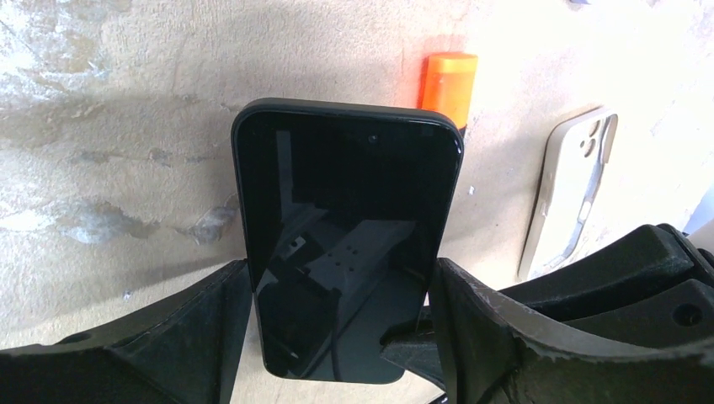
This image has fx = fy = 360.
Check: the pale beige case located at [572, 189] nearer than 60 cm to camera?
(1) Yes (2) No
(1)
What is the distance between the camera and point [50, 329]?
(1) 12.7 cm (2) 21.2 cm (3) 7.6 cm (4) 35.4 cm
(1)
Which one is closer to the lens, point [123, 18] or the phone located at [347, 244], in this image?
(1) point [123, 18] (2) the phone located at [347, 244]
(1)
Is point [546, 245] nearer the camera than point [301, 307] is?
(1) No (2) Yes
(1)
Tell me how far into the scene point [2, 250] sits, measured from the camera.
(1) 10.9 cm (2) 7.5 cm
(1)
